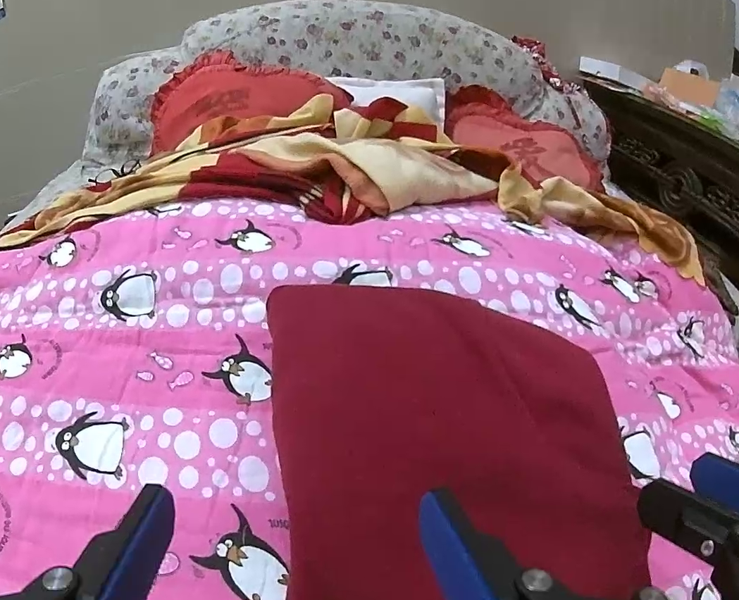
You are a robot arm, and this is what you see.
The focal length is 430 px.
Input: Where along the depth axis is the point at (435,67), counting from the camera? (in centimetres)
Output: 92.0 cm or so.
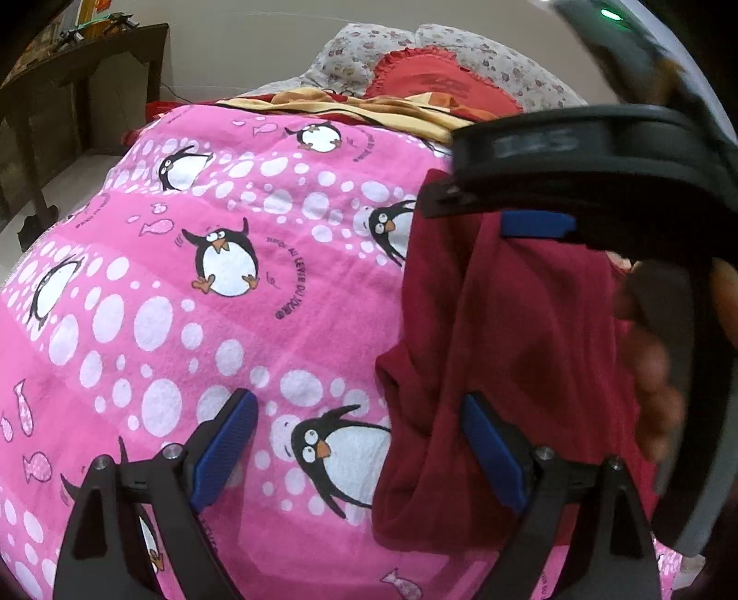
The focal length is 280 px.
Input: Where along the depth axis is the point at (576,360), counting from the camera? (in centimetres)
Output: 12.8 cm or so.
